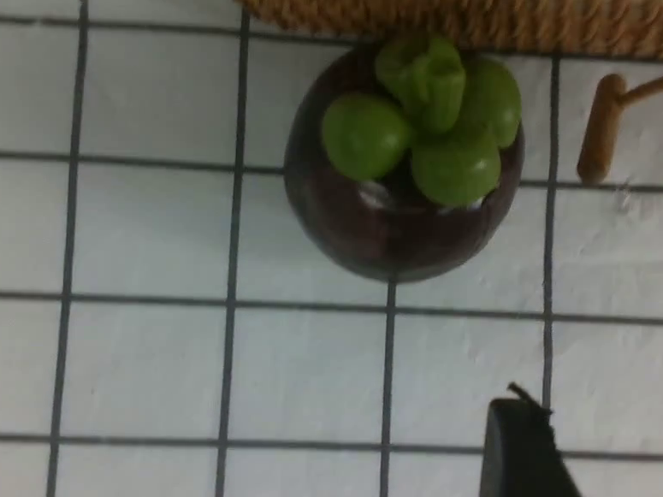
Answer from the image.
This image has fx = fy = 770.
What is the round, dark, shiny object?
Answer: A mangosteen
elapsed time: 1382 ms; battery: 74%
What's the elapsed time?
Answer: 1382 ms
Find the distance between the surface at (x=288, y=24) and the camera. A rough figure will do. Say it as you would aloud.
Answer: twenty-three centimetres
Depth reading at the surface at (x=613, y=359)? A rough figure will do. Say it as you would aloud.
Answer: twenty-three centimetres
I'm checking: the dark purple mangosteen at (x=403, y=166) further than 12 centimetres from the camera? Yes or no?
Answer: yes
depth from camera for the surface at (x=568, y=136)
A rough figure will do. Say it as you would aloud.
Answer: twenty-four centimetres
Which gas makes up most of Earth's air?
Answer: Nitrogen
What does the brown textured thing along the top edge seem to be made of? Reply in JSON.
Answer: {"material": "woven wicker or similar fibre"}
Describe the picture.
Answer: A dark purple mangosteen with a green top sits on a white surface with a dark grid, near a woven brown edge and a small brown peg-like item, with a dark gripper tip at the bottom.
